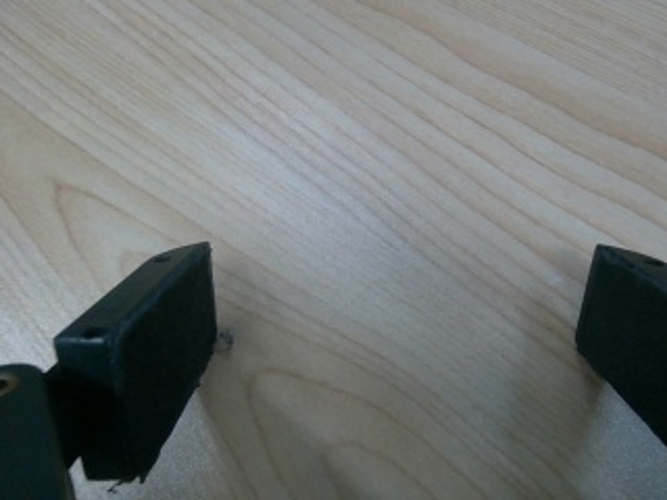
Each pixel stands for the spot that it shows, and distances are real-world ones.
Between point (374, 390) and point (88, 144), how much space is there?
105 millimetres

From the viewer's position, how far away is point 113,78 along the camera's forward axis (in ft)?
0.473

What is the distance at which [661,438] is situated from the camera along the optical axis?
67mm

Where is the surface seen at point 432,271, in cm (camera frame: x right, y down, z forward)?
(2.4, 0.5, 10.8)

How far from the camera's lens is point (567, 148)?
12.4cm

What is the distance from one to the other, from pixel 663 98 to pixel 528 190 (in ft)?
0.188

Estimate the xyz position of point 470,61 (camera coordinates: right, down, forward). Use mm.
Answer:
(43, -60, 141)

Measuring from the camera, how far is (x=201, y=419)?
0.096 metres

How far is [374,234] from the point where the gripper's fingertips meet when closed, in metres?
0.011

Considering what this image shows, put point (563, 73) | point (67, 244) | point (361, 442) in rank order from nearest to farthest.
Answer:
point (361, 442) < point (67, 244) < point (563, 73)

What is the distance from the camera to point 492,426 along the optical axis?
92mm

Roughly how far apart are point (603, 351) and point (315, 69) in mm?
112

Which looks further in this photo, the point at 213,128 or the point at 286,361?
the point at 213,128

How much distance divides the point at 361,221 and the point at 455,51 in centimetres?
7.1

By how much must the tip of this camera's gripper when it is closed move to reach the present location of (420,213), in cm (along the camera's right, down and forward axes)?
(0.9, -1.6, 0.4)

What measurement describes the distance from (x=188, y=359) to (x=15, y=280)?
0.062 meters

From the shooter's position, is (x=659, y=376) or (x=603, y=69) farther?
(x=603, y=69)

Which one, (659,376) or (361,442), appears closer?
(659,376)

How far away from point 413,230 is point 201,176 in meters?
0.059

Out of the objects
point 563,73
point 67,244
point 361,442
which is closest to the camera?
point 361,442

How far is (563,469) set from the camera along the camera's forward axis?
0.087m

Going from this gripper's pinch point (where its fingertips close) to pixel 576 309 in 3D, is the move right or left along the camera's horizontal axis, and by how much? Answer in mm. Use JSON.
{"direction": "right", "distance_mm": 43}

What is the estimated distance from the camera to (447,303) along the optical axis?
0.343ft

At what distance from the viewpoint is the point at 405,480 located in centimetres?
8.8

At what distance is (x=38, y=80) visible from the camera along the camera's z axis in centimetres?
14.5

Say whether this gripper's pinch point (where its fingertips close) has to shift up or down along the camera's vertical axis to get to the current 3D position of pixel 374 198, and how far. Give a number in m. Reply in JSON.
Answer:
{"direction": "up", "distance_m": 0.020}

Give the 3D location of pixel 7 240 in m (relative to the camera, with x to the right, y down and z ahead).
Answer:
(-0.083, -0.002, 0.118)
